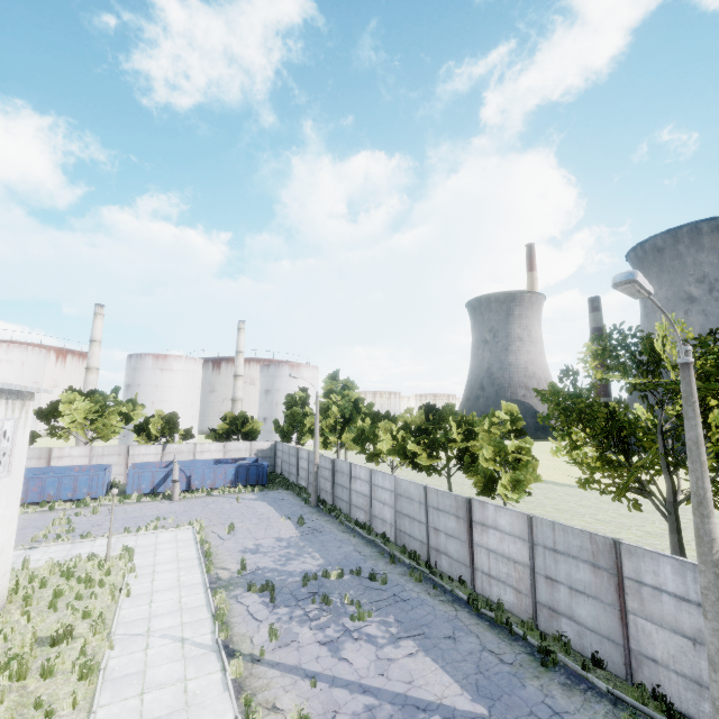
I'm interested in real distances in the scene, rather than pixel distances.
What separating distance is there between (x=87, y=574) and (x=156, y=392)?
178 feet

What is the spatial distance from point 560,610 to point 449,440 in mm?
13277

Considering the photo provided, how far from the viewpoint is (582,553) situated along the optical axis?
37.0 feet

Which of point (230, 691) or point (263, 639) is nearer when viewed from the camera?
point (230, 691)

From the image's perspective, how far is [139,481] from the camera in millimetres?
30469

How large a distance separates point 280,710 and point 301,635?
10.1 feet

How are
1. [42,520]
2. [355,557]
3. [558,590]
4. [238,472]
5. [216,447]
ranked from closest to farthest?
[558,590] < [355,557] < [42,520] < [238,472] < [216,447]

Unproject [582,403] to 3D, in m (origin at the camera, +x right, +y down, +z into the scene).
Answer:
(7.08, 1.41, 11.41)

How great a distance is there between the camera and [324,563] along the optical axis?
57.6 feet

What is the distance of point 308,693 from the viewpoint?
9.46 metres

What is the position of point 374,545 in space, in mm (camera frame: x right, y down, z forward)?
(840, 10295, 19906)

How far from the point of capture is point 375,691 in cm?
957

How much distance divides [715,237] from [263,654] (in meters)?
95.1

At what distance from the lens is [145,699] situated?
923 cm

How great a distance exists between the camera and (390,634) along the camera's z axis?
12.0m

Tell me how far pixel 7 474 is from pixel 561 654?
19.5 metres

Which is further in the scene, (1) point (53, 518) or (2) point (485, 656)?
(1) point (53, 518)

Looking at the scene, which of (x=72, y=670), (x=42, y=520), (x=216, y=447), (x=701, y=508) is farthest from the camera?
(x=216, y=447)

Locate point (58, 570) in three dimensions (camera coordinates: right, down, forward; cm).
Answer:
(-1366, 958, 1634)

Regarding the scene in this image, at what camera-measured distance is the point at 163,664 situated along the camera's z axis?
10.5 m

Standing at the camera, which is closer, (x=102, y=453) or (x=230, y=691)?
(x=230, y=691)

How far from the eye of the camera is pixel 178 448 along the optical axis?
38.3 m

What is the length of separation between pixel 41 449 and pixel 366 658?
3698 cm
